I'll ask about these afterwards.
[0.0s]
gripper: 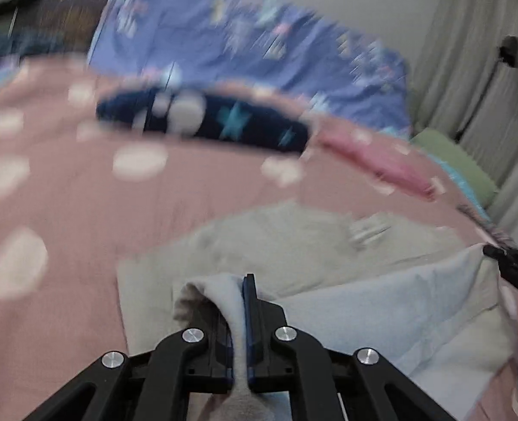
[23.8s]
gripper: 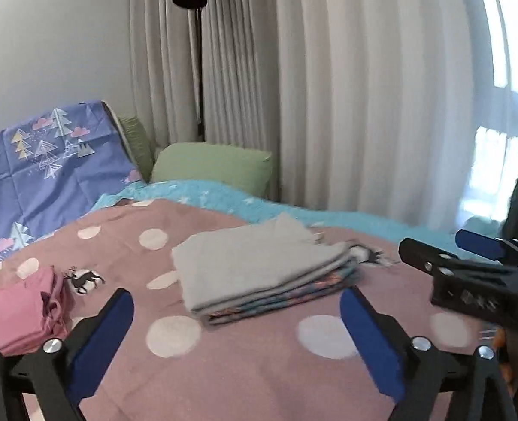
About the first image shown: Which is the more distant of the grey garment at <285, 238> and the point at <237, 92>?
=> point at <237, 92>
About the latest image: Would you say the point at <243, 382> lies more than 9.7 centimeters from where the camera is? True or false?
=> true
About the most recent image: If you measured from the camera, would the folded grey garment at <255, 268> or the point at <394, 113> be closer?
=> folded grey garment at <255, 268>
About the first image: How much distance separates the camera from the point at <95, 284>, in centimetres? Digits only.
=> 16.3
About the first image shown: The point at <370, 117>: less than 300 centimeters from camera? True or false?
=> true
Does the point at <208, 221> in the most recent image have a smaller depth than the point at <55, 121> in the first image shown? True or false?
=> false
